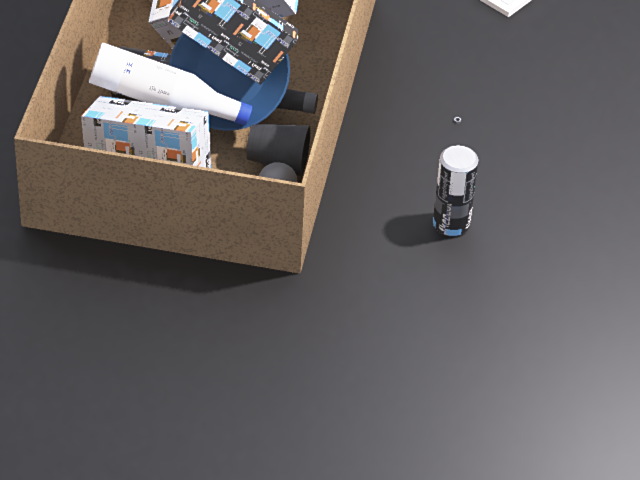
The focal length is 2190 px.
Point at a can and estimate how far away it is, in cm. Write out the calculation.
Location: (455, 190)
Edges: (436, 188), (473, 192)
Span in the image = √((473 − 436)² + (192 − 188)²) = 37 px
Real span ≈ 5.1 cm
Depth = focal length × real span ÷ span in the image = 2190 × 5.1 ÷ 37 = 301.9 cm
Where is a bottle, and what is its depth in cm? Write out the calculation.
Location: (161, 84)
Edges: (95, 62), (249, 116)
Span in the image = √((249 − 95)² + (116 − 62)²) = 163 px
Real span ≈ 23.3 cm
Depth = focal length × real span ÷ span in the image = 2190 × 23.3 ÷ 163 = 313.0 cm
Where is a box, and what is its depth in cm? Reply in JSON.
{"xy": [237, 33], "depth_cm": 309.9}
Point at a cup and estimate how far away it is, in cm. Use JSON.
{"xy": [279, 145], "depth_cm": 311.5}
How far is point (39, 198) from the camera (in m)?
3.025
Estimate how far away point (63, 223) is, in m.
3.052
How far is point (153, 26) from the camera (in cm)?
328.5
